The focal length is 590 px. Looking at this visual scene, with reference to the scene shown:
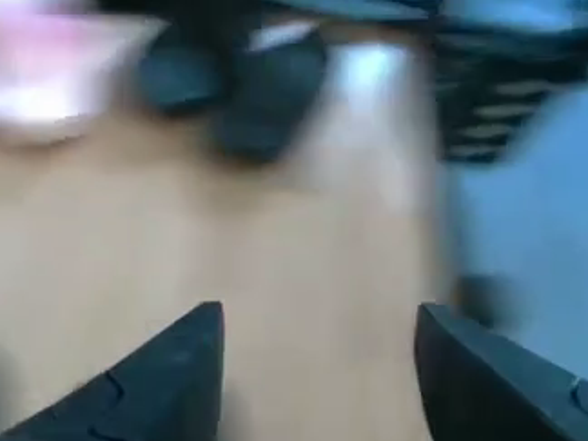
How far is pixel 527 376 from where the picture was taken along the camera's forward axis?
76mm

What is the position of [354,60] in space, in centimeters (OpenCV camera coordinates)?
(7.7, -20.4, 75.9)

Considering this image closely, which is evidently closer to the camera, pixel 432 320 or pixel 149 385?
pixel 149 385

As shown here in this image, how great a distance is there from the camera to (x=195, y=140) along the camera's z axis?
0.601m

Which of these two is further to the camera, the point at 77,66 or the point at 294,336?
the point at 77,66

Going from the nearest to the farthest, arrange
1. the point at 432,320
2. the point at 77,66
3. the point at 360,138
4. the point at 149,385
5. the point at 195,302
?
the point at 149,385 → the point at 432,320 → the point at 195,302 → the point at 77,66 → the point at 360,138

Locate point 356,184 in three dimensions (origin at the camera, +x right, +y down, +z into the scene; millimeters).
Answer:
(65, -38, 626)

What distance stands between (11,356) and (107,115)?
268mm

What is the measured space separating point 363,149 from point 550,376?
1.947ft

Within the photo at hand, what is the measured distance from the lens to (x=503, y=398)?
2.91 inches

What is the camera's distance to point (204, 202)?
556mm

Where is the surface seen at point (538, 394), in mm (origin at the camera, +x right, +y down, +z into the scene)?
(29, 21, 71)

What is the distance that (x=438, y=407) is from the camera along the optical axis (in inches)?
3.70

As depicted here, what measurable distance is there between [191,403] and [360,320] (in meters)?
0.453

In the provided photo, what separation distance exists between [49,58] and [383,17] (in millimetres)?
457

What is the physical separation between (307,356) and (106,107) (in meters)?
0.325

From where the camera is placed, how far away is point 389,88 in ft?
2.437

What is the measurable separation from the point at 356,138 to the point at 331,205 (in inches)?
4.37

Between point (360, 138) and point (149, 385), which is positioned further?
point (360, 138)

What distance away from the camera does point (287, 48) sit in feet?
2.138

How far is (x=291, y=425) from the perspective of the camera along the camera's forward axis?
0.449 meters

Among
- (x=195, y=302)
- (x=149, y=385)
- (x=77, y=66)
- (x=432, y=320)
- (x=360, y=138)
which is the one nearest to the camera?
(x=149, y=385)

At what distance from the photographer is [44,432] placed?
5.9 centimetres
